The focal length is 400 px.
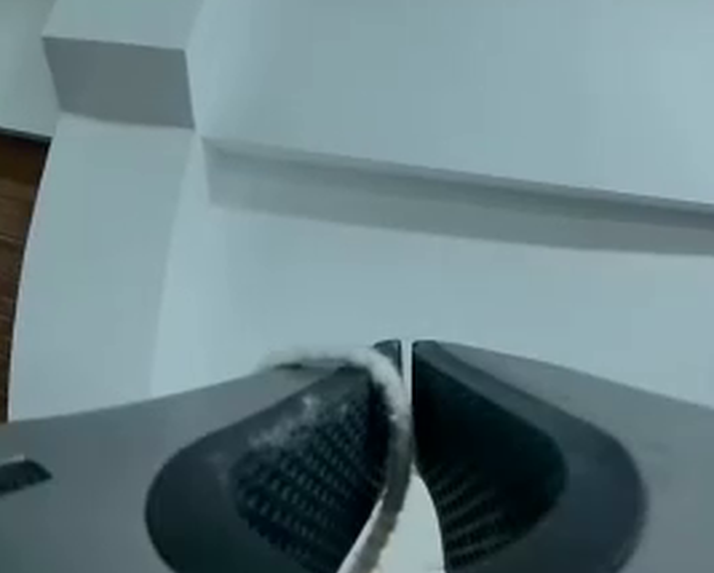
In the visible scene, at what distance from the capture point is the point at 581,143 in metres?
1.00

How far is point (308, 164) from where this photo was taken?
3.622 ft

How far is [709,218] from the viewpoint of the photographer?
46.82 inches

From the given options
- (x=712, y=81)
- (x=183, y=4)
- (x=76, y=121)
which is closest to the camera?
(x=183, y=4)

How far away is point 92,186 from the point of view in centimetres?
92.4

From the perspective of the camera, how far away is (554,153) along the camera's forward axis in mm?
1000

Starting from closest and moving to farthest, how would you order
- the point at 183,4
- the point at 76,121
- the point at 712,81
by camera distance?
the point at 183,4, the point at 76,121, the point at 712,81

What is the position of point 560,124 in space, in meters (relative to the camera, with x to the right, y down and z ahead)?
(0.578, -0.429, 0.997)

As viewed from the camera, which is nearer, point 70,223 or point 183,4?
point 183,4

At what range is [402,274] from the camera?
1144mm

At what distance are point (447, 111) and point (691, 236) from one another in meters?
1.03

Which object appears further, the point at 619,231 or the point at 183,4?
the point at 619,231

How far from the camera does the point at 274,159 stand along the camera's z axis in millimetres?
1102

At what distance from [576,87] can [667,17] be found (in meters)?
0.59

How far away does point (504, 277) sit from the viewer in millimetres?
1158

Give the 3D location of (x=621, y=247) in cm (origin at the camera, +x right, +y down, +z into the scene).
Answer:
(84.9, -7.7, 117.5)

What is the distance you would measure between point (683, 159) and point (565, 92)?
18.73 inches

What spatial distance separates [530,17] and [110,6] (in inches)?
46.80

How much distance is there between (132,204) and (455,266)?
860 mm

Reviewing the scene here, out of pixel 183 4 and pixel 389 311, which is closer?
pixel 183 4

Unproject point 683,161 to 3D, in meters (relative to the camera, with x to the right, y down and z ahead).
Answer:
(1.041, -0.323, 1.021)

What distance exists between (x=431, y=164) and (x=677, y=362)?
1104 millimetres

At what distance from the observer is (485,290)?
3.797 ft
